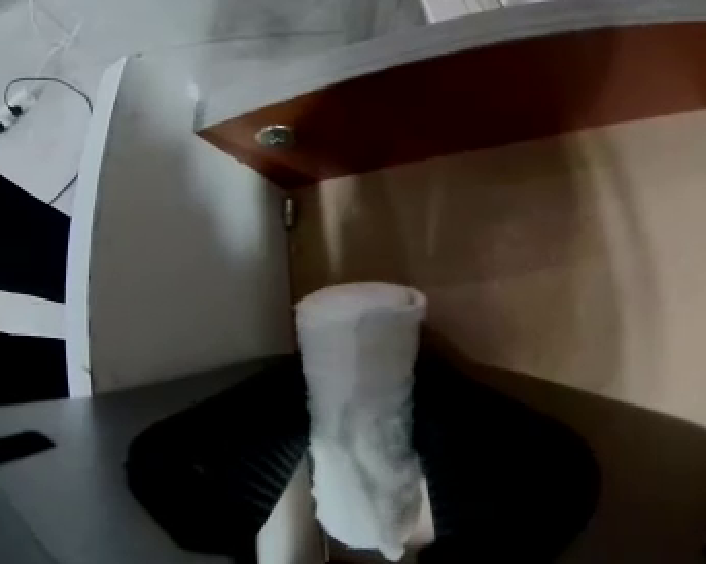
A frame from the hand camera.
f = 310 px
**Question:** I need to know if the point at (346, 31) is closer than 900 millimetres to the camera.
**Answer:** Yes.

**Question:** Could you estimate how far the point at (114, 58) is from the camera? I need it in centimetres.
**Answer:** 60.2 centimetres.

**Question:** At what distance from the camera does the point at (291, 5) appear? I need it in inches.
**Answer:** 22.2 inches.

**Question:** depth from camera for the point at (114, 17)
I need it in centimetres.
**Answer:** 48.0 centimetres.

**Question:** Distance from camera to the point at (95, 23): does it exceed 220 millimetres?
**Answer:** Yes.

